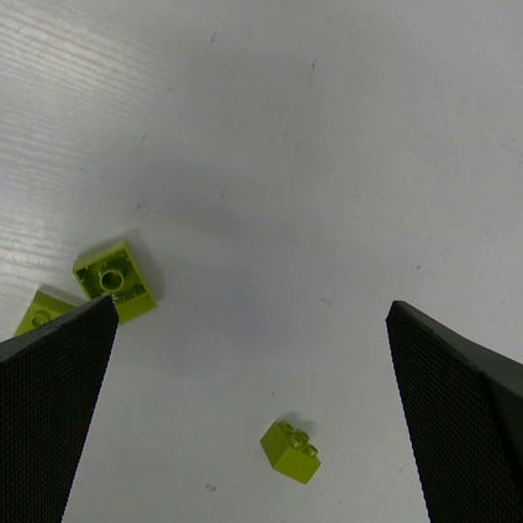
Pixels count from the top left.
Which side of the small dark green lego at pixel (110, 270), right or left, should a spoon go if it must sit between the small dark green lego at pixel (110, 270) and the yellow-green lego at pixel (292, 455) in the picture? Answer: Right
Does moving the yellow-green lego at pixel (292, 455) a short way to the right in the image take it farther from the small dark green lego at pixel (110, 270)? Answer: Yes
